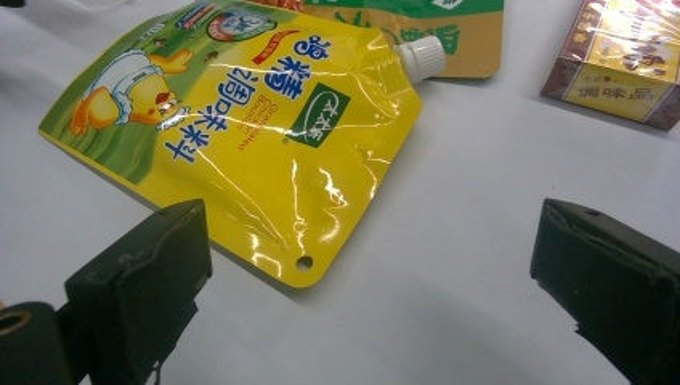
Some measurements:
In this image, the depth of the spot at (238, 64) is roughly 19 centimeters.
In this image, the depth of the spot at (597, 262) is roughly 7 centimeters.
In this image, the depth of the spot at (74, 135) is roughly 19 centimeters.
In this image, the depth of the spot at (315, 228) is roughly 14 centimeters.
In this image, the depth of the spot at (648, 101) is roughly 16 centimeters.
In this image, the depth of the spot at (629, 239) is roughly 7 centimeters.
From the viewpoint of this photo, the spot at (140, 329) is 6 centimeters away.
